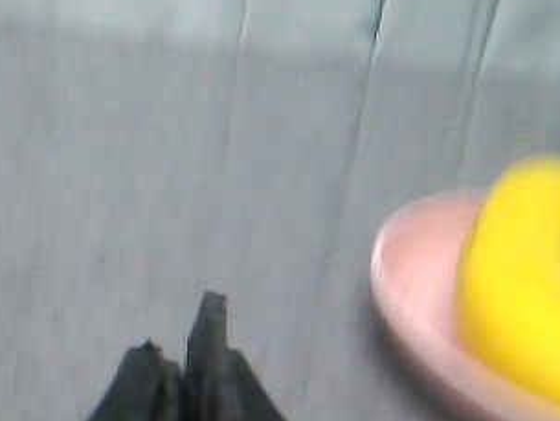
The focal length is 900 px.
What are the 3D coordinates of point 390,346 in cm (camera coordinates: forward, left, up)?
(34.7, -4.1, -5.1)

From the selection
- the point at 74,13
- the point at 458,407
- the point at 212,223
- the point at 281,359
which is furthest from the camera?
the point at 74,13

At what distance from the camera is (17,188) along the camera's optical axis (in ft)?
1.427

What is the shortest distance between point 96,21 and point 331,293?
1.521 ft

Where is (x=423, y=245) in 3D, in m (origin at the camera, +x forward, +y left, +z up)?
(0.385, -0.060, -0.015)

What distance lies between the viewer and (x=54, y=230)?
1.296 feet

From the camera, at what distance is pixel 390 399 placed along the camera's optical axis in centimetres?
31.3

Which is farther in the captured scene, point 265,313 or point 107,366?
point 265,313

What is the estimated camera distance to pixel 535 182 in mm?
402

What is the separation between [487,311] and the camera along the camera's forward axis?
30.9 cm

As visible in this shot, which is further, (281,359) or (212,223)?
(212,223)

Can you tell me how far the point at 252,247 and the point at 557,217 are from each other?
0.421 feet

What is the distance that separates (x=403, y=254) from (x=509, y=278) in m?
0.059

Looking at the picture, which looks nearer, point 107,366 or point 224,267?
point 107,366

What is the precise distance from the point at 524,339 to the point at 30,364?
160 millimetres

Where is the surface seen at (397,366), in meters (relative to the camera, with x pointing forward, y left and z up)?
(0.334, -0.042, -0.057)

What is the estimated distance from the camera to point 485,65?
0.813 meters

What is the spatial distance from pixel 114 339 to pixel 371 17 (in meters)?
0.526

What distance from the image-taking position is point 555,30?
2.666ft

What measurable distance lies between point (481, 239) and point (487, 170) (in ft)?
0.732

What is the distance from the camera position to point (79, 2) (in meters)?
0.752

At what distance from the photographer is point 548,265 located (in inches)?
12.89

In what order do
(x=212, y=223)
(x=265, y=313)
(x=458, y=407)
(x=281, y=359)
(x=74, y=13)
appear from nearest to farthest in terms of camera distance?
1. (x=458, y=407)
2. (x=281, y=359)
3. (x=265, y=313)
4. (x=212, y=223)
5. (x=74, y=13)
